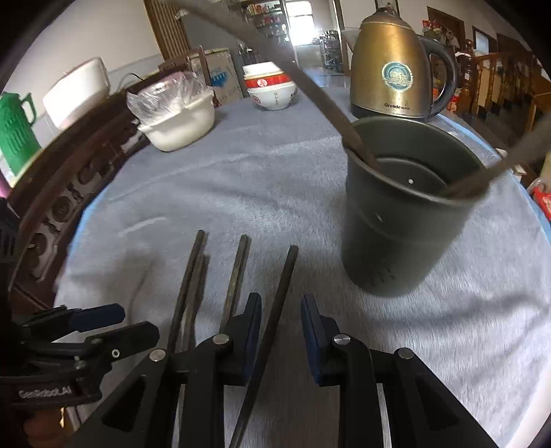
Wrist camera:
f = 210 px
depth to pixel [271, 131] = 13 in.
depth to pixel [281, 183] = 9 in.
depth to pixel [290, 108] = 16 in.
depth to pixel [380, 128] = 4 in.
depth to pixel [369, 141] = 4 in.
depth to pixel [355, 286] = 6 in.
